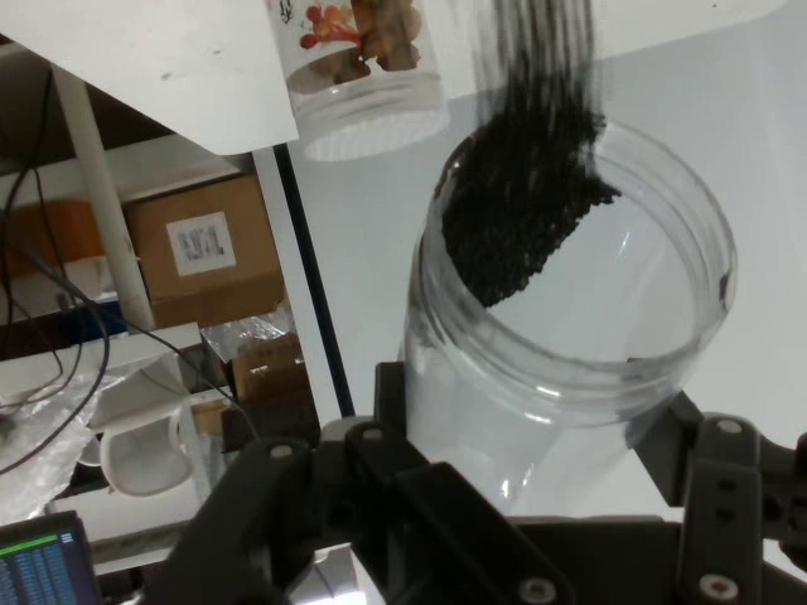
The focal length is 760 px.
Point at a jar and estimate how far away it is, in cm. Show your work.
Pixel: (357, 57)
Edges: (288, 84), (432, 53)
Span in the image = √((432 - 288)² + (84 - 53)²) = 147 px
Physical span ≈ 6.0 cm
Distance from the camera = focal length × physical span / span in the image = 760 × 6.0 / 147 = 31.0 cm
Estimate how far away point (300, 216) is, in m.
1.065
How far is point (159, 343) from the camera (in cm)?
104.7
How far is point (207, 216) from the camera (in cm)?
130.7
